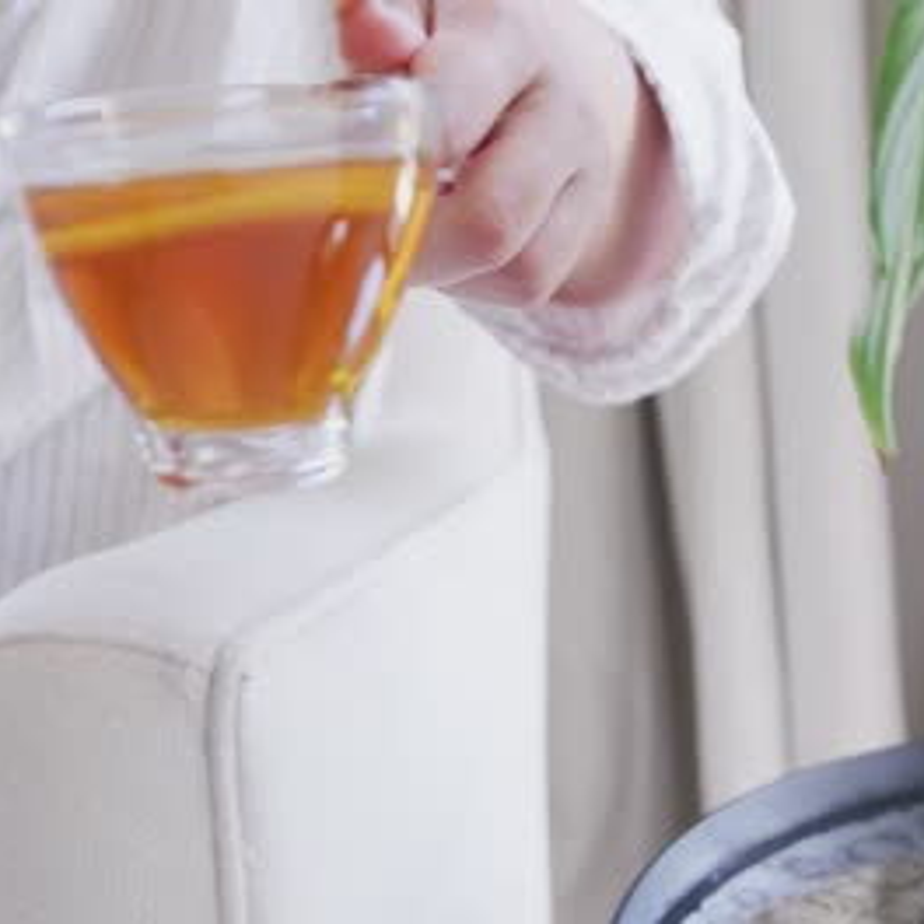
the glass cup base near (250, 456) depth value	68.2 cm.
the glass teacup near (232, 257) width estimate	8.7 cm.
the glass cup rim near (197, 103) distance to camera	64.6 cm.
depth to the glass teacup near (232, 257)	65.3 cm.
